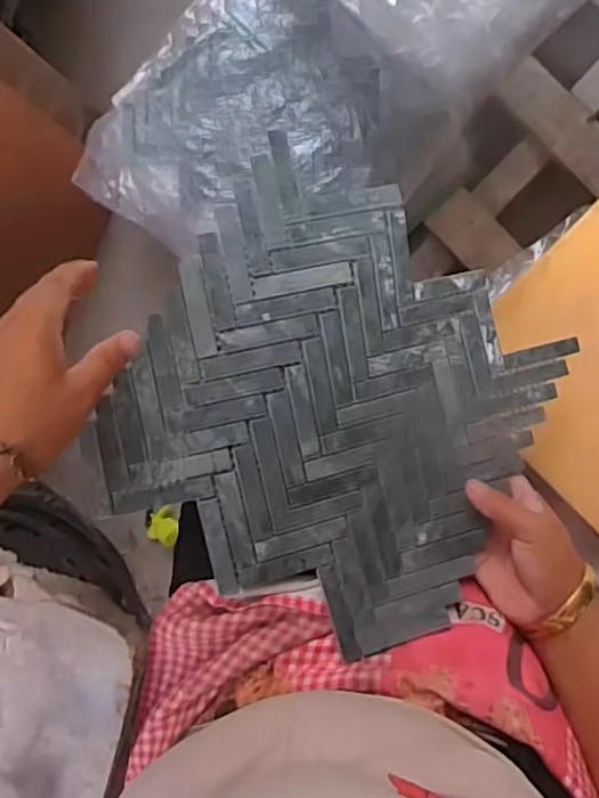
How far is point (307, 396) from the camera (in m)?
0.448
